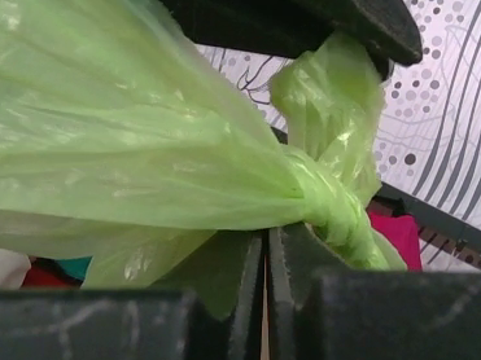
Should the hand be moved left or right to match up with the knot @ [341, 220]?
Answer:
right
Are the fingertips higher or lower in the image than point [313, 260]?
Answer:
higher
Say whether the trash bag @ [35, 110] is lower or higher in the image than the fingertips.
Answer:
higher
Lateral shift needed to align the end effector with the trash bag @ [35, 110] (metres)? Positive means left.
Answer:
0.041
